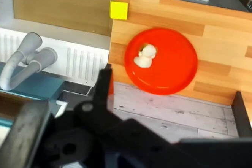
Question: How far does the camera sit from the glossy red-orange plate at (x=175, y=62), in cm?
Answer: 70.4 cm

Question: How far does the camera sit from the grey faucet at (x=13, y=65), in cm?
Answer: 59.6 cm

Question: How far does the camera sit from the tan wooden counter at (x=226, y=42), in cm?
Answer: 66.7 cm

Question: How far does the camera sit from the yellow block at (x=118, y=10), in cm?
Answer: 66.4 cm

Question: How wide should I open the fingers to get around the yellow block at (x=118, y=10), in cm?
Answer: 4.4 cm

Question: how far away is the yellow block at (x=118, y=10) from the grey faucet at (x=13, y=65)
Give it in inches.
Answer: 10.4 in

